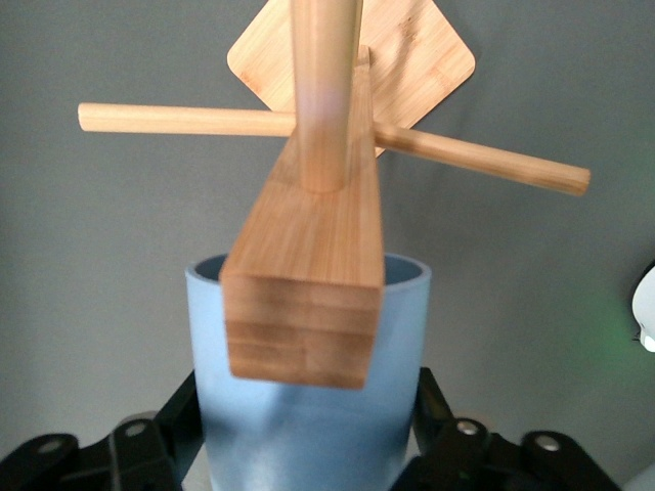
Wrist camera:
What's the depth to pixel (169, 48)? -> 35.8 cm
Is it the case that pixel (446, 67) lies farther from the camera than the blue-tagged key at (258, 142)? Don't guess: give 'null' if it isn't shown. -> null
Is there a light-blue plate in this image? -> no
